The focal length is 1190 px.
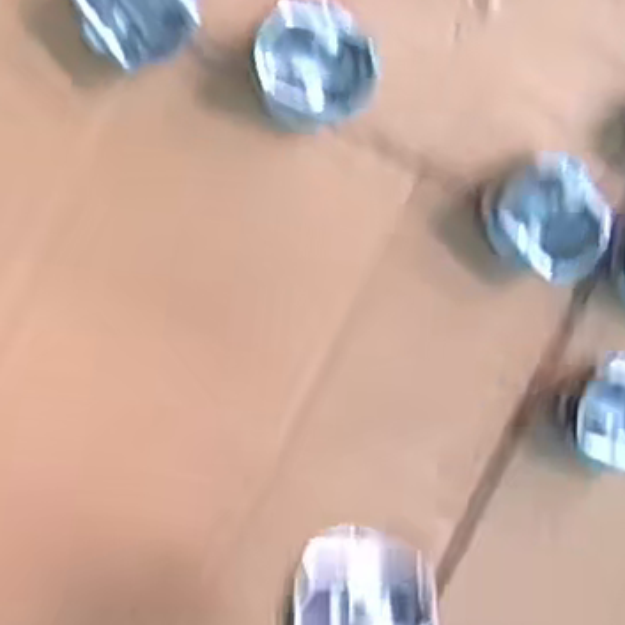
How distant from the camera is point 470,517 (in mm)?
826

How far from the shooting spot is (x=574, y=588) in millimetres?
842

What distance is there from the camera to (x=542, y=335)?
0.809 metres

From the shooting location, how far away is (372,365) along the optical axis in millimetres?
806

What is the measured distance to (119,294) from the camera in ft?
2.577

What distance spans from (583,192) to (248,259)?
0.735 ft

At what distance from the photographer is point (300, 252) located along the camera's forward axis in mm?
791

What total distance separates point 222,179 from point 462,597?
1.070ft

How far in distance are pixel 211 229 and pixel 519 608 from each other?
1.099 feet

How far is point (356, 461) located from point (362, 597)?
0.583 feet

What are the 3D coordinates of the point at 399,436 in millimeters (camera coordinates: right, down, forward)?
(59, 82, 813)

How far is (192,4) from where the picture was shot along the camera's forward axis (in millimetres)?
730

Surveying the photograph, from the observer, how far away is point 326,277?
79.5 centimetres

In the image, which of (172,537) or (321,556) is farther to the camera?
(172,537)

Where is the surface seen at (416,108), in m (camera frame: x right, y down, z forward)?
(0.070, -0.137, 0.787)

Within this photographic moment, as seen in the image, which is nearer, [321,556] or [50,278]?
[321,556]

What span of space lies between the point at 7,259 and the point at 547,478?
392mm

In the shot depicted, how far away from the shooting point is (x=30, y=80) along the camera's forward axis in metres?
0.754

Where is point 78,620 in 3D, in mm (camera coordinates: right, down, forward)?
(-148, 195, 800)

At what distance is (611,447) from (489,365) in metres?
0.096
